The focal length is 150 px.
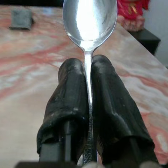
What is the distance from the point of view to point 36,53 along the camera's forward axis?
0.34 m

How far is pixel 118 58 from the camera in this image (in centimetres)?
35.7

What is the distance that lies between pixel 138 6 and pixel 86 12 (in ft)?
3.44

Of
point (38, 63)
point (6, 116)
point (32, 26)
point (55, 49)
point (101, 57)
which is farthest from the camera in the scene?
point (32, 26)

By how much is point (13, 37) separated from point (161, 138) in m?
0.41

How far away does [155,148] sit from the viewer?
0.609 ft

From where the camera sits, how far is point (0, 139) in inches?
6.95

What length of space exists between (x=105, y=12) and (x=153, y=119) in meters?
0.18

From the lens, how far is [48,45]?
0.38m

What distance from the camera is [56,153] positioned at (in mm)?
62

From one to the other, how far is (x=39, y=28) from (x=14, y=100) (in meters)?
0.32

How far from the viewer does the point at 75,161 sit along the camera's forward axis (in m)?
0.07

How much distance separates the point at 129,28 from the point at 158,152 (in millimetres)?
948

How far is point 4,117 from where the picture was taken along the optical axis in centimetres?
20.1

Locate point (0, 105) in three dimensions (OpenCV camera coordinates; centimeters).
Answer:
(-12.1, 3.1, 21.6)

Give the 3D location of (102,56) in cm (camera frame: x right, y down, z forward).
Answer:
(1.2, -1.9, 10.1)

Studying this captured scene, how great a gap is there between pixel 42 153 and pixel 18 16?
48.1cm

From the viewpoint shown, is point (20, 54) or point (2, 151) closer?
point (2, 151)

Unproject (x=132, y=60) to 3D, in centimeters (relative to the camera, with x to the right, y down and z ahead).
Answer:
(11.3, -5.4, 35.6)

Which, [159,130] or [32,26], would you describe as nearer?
[159,130]

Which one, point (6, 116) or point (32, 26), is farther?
point (32, 26)

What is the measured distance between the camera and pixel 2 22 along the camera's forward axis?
484mm

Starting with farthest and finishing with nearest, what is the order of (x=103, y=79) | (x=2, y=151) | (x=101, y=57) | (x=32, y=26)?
1. (x=32, y=26)
2. (x=2, y=151)
3. (x=101, y=57)
4. (x=103, y=79)
